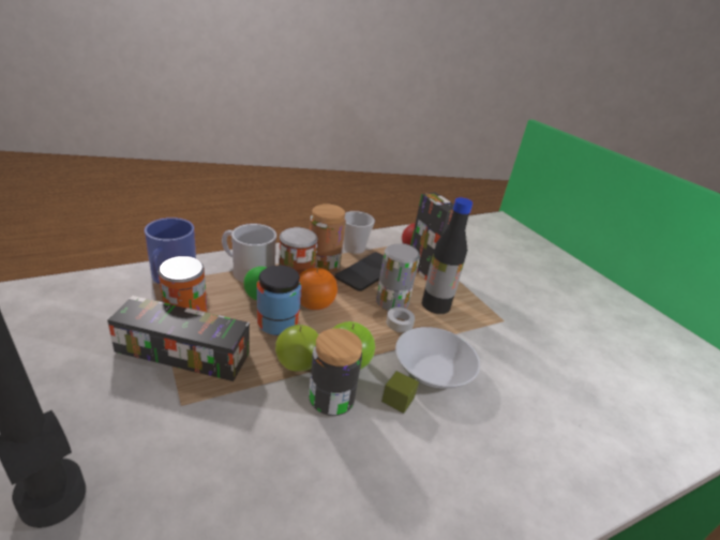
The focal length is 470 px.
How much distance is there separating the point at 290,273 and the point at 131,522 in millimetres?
421

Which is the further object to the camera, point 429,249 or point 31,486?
point 429,249

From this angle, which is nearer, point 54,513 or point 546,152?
point 54,513

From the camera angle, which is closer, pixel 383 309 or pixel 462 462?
pixel 462 462

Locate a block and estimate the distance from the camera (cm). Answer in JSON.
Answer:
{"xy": [400, 391], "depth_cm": 70.0}

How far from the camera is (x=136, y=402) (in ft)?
2.178

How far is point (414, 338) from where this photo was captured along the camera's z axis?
0.835 m

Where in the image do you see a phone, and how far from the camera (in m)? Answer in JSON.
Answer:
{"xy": [362, 272], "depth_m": 1.014}

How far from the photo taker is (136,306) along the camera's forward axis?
73.3 cm

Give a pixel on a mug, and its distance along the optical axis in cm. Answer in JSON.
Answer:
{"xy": [168, 246], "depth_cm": 85.3}

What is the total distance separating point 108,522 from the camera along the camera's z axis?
20.54 inches

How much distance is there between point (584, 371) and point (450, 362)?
24.4 cm

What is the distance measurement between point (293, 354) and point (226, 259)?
377mm

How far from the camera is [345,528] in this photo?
55.7 centimetres

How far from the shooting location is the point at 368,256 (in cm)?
107.3

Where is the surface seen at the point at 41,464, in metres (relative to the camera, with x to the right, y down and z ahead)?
(-0.330, 0.202, 0.466)

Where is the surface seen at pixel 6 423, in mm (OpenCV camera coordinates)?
(-351, 153, 445)

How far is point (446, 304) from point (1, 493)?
739 millimetres

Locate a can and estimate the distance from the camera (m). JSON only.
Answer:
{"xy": [396, 276], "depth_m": 0.874}

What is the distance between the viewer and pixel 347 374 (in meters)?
0.645

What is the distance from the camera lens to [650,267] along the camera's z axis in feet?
3.450
